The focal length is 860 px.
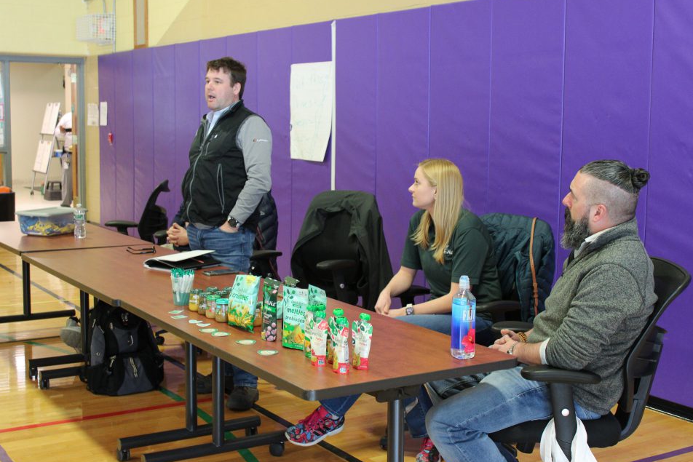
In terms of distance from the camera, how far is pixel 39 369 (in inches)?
188

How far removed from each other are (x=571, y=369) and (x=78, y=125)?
9702 mm

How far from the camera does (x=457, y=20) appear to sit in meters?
4.98

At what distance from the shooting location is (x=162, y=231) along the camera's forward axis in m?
5.74

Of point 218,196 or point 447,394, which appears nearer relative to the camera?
point 447,394

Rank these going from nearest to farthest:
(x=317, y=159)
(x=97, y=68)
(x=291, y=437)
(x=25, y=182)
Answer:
(x=291, y=437) < (x=317, y=159) < (x=97, y=68) < (x=25, y=182)

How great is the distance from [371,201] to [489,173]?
2.74ft

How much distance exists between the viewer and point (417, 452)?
3586 mm

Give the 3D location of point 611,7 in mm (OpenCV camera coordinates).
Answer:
(1281, -1079, 4146)

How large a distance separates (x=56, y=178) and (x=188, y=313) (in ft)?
39.1

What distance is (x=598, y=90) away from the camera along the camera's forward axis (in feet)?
13.9

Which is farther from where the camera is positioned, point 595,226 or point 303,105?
point 303,105

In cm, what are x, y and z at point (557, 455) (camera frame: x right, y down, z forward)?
(62, 66, 253)

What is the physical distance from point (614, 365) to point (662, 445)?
137 centimetres

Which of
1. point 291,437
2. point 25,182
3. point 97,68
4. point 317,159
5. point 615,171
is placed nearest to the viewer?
point 615,171

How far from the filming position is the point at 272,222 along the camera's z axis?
4691 mm

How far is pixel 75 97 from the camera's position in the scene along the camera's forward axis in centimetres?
1156

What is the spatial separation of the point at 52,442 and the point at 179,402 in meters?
0.71

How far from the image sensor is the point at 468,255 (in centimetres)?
360

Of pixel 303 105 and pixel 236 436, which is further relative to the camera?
pixel 303 105

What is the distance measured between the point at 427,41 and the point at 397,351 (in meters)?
3.00

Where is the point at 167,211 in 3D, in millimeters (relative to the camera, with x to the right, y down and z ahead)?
(-1805, -198, 8638)

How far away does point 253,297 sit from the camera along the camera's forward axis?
2904 mm
